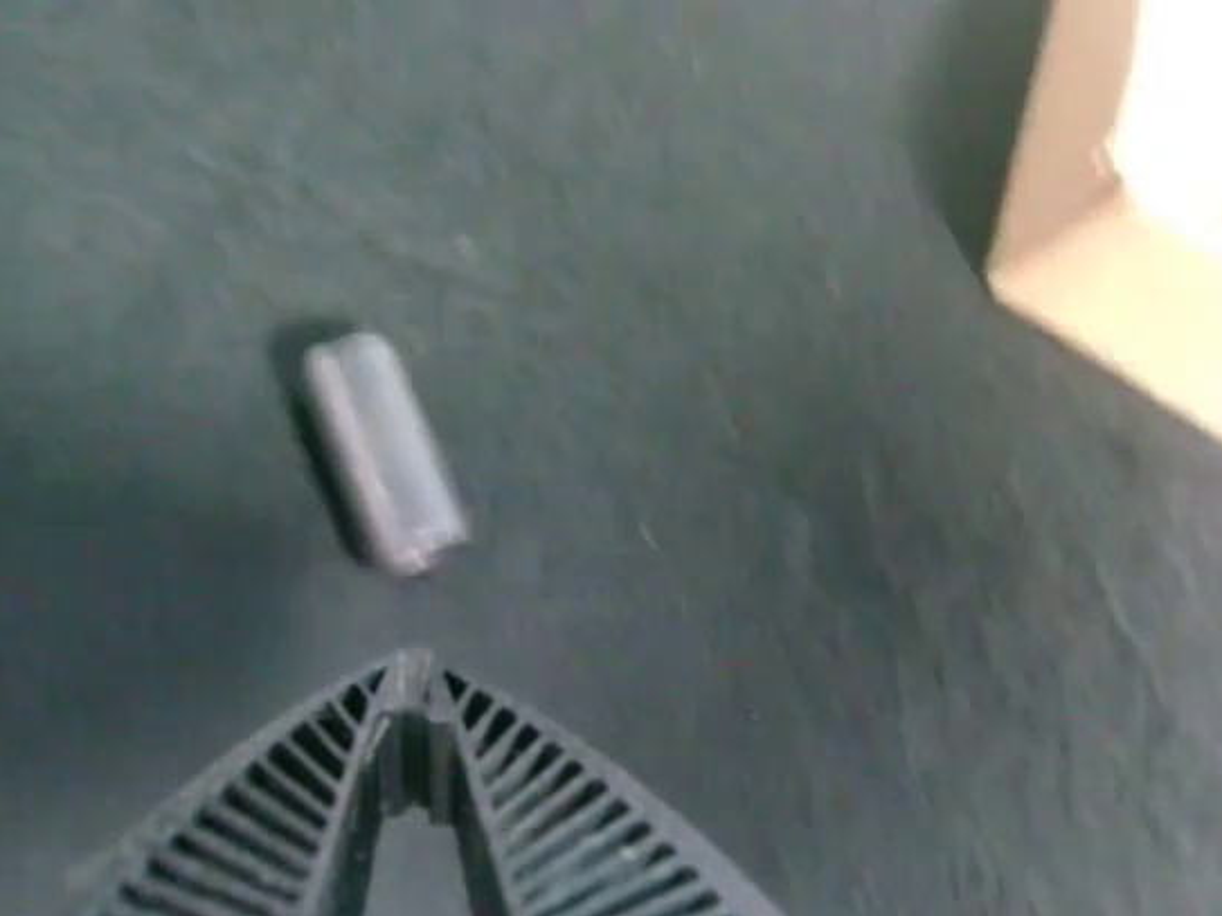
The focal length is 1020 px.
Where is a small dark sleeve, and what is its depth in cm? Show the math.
Pixel: (385, 451)
Endpoints: (335, 342), (430, 570)
Size in the image = sqrt((430 - 335)^2 + (570 - 342)^2) = 247 px
Real size ≈ 3.8 cm
Distance from the camera = focal length * real size / size in the image = 1020 * 3.8 / 247 = 15.7 cm
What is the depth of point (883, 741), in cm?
18.0
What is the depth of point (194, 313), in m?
0.162
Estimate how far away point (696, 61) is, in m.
0.208
